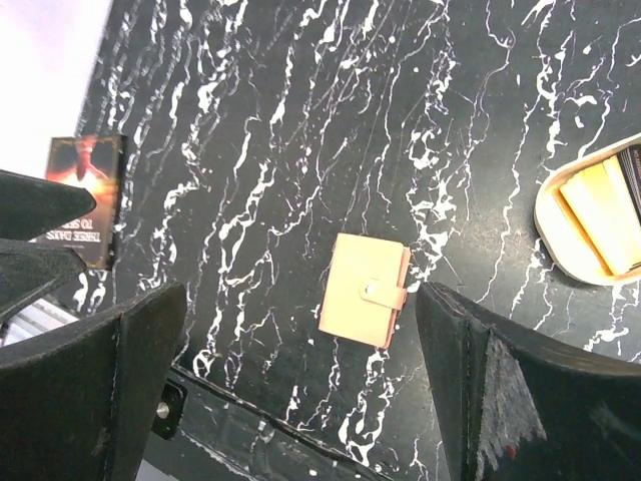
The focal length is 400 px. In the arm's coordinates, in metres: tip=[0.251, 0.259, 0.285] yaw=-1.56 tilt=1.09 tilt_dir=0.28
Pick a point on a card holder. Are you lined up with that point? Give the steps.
Card holder: pixel (364, 301)
Spot straight below the gripper: (429, 296)
Error right in the image ≈ -0.061 m
Error up in the image ≈ -0.003 m
Image right, in the arm's axes = (cos(yaw), sin(yaw)) = (cos(-1.56), sin(-1.56)) = (0.011, -1.000)
Image up, in the arm's axes = (-sin(yaw), cos(yaw)) = (1.000, 0.011)
Move = error right × image right + error up × image up = -0.061 × (0.011, -1.000) + (-0.003) × (1.000, 0.011) = (-0.004, 0.061) m
Goal = tip + move = (0.251, 0.259) + (-0.004, 0.061) = (0.247, 0.320) m
Distance to move = √((-0.004)² + 0.061²) = 0.061 m
Lined up (within 0.02 m)? 0.061 ≥ 0.02, so no
